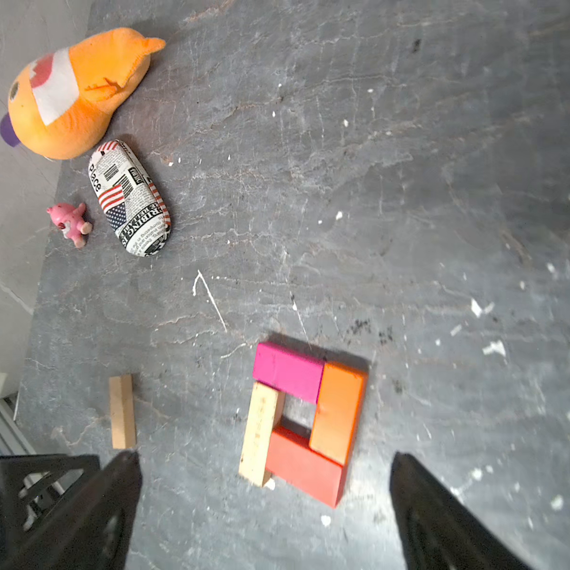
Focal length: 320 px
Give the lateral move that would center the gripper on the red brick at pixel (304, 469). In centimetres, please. 2.5 cm to the right
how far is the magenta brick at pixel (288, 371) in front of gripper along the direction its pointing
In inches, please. 5.3 in
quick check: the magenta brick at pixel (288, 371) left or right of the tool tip right
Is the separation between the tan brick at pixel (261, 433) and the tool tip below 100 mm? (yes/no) no
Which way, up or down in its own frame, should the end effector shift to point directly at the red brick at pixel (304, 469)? down
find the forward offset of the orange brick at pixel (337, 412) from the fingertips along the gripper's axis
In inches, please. 4.1 in
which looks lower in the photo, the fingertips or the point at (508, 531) the point at (508, 531)
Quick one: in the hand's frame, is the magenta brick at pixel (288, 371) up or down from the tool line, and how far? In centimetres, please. 8.1 cm down
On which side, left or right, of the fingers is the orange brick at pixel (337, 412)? right
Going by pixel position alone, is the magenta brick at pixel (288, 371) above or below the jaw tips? above
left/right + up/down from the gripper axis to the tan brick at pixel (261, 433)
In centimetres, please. 0.8 cm to the left and 13.0 cm down
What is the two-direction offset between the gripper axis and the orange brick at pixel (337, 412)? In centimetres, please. 4.7 cm to the right and 9.0 cm down
